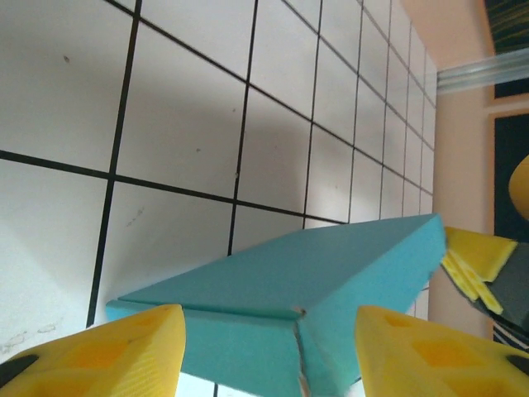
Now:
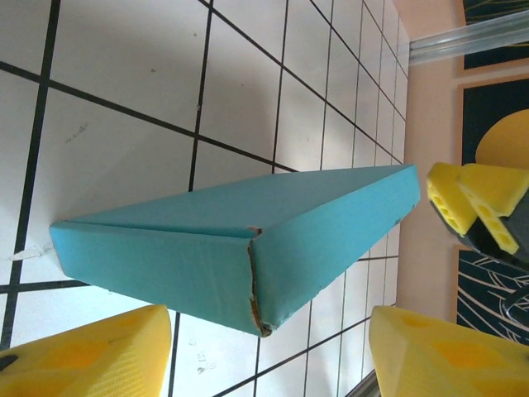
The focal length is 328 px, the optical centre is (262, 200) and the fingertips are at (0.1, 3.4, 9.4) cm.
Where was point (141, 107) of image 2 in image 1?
[189, 184]
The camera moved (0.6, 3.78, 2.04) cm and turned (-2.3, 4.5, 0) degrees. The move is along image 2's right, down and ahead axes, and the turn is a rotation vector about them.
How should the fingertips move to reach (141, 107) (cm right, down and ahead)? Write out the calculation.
Match in image 1: (189, 184)
Lens distortion: small
Without the rotation = (189, 184) rotated by (2.3, -4.5, 0) degrees = (161, 170)
Parallax in y = 170 − 107 = 63 px
Pixels from centre = 170 − 200 = -30 px
Depth = (focal length × move down − pixels from centre × move ahead) / parallax = (328 × 3.78 − (-30) × 2.04) / 63 = (1239.84 − (-61.2)) / 63 = 1301.04 / 63 = 20.7 cm
Right of the camera = (x − centre x) × depth / focal length = (141 − 262) × 20.7 / 328 = -7.6 cm
Down from the camera = (y − centre y) × depth / focal length = (107 − 200) × 20.7 / 328 = -5.9 cm
From the fingertips = (right, down, depth) − fingertips = (-7.6, -5.9, 20.7) − (0.1, 3.4, 9.4) = (-7.7, -9.3, 11.3) cm
Between the fingers? no
